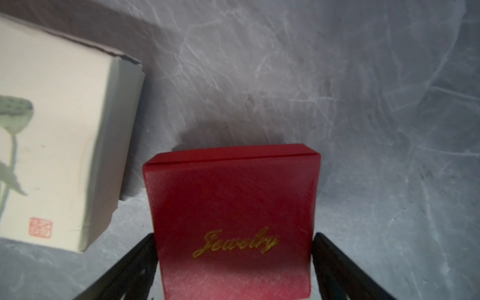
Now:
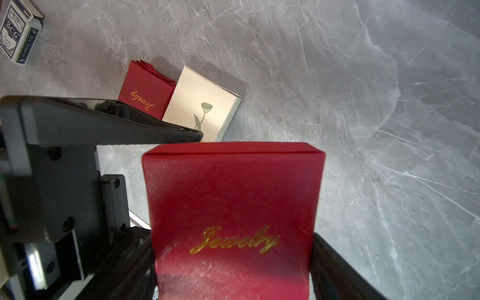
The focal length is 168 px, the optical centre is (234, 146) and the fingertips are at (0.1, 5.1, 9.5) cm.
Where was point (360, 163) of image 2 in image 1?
[402, 154]
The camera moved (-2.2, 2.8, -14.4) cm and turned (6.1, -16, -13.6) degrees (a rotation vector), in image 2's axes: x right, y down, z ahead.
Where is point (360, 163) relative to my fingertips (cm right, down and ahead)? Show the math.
In image 1: (402, 154)
Lens distortion: small
Corrected for the turn = (402, 154) rotated by (-6.1, 16, 13.6) degrees = (531, 247)
Shift in x = 531 - 360 = 171 px
Pixels from centre = 531 - 234 = 297 px
Depth = (focal length × move right - pixels from centre × move ahead) / shift = (168 × (-2.2) - 297 × (-14.4)) / 171 = (-369.6 - (-4276.8)) / 171 = 3907.2 / 171 = 22.8 cm
Right of the camera = (x - centre x) × depth / focal length = (360 - 234) × 22.8 / 168 = 17.1 cm
Down from the camera = (y - centre y) × depth / focal length = (163 - 146) × 22.8 / 168 = 2.3 cm
Offset = (right, down, depth) - fingertips = (17.1, 2.3, 22.8) - (0.1, 5.1, 9.5) = (17.0, -2.8, 13.3) cm
Is that point where the fingertips would close? no
